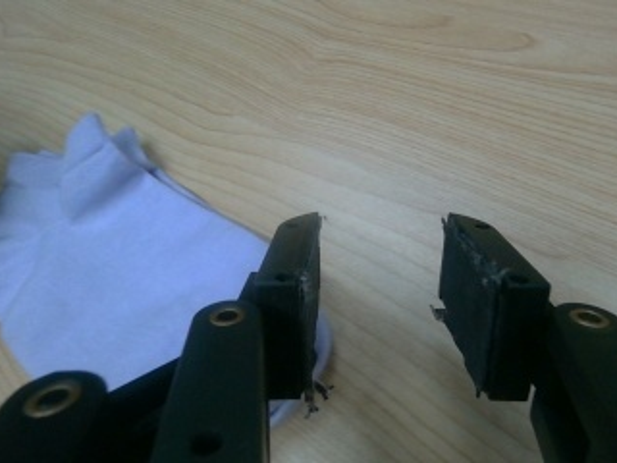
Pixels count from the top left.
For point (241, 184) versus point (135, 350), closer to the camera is point (135, 350).
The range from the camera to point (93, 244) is 186 mm.
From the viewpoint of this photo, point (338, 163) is 176 mm away.
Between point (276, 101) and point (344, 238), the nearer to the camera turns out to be point (344, 238).
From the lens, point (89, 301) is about 172 mm away.
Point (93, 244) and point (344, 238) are 109 mm apart.
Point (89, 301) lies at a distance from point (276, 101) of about 120 mm.
